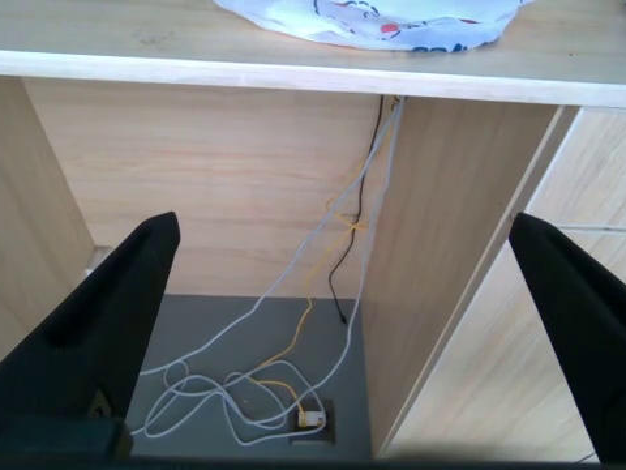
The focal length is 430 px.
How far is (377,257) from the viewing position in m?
1.056

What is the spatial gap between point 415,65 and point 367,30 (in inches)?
1.76

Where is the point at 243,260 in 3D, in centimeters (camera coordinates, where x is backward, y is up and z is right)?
(-119.6, -6.9, -18.7)

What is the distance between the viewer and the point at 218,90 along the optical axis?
2.815 feet

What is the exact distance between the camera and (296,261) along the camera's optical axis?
1.191 metres

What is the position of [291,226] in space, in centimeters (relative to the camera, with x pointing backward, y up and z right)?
(-110.2, 2.1, -5.2)

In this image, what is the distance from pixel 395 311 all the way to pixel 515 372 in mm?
262

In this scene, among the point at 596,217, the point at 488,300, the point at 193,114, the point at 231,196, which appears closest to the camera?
the point at 596,217

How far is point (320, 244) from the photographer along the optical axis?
1140 mm

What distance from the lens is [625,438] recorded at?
82 mm

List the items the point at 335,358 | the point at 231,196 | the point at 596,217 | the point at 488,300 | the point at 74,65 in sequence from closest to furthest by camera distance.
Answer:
the point at 74,65 → the point at 596,217 → the point at 488,300 → the point at 231,196 → the point at 335,358

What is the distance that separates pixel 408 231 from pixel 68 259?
77.1 centimetres

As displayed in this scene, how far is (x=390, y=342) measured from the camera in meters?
0.894

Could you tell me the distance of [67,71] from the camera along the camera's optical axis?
30.7 centimetres

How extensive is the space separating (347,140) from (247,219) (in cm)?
33.0

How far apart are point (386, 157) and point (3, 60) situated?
0.733 meters

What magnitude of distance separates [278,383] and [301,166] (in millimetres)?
560

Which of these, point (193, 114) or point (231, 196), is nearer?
point (193, 114)

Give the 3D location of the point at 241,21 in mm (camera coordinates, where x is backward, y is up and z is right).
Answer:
(-362, 174, -58)

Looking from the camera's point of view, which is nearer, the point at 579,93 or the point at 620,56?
the point at 579,93

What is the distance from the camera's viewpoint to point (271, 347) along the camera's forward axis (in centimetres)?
119.4

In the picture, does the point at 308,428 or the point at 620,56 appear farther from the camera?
the point at 308,428

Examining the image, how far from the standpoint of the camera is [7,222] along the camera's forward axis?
2.658 ft
